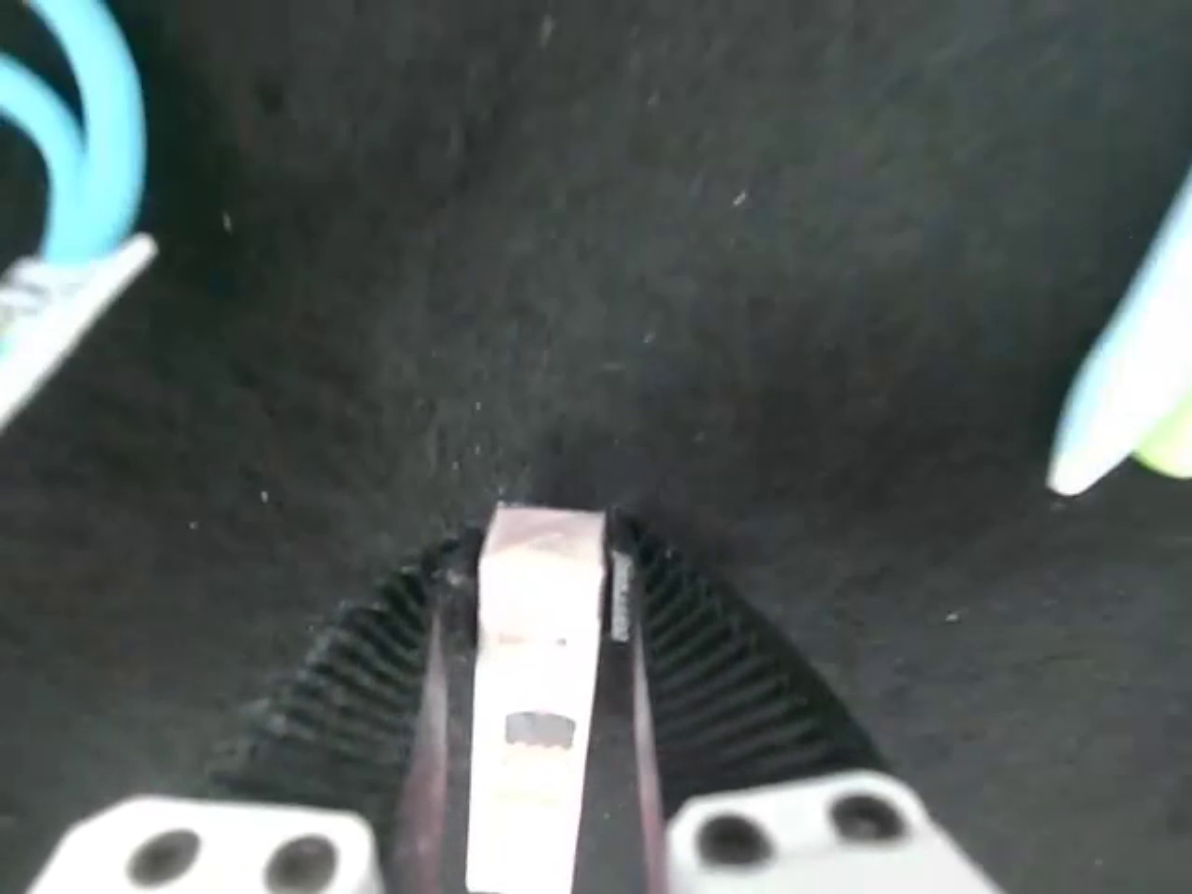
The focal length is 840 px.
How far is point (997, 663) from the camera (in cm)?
14.8
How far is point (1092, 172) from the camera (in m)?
0.109
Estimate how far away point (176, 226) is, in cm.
12.1
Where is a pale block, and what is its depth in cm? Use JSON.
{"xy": [537, 708], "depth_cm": 12.9}
